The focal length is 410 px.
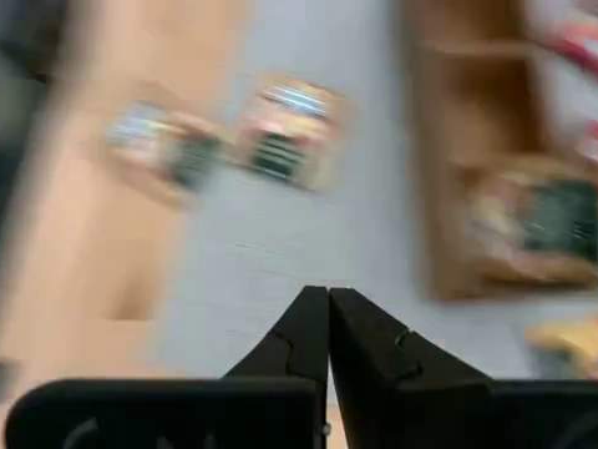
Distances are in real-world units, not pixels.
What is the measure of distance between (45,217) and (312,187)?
0.594 ft

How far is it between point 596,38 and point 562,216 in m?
0.184

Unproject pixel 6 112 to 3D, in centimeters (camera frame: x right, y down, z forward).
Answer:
(-21.9, -8.4, 29.3)

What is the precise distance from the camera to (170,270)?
0.263m

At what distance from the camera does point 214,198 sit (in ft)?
0.899

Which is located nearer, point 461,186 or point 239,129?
point 461,186

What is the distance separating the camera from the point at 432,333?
0.880 feet

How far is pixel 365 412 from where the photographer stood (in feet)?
0.237

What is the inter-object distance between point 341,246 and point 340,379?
188 mm

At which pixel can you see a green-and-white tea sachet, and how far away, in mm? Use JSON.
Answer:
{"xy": [535, 225], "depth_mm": 228}

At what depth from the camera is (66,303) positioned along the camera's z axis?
25.5cm

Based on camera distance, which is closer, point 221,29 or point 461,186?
point 461,186

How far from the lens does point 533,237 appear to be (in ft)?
0.746

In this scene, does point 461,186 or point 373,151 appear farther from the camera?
point 373,151

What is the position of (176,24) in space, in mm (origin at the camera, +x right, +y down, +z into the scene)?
(-92, -149, 297)

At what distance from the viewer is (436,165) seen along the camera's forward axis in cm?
25.8

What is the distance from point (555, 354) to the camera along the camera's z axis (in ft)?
0.888

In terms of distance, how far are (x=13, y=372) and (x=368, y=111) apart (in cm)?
29.2
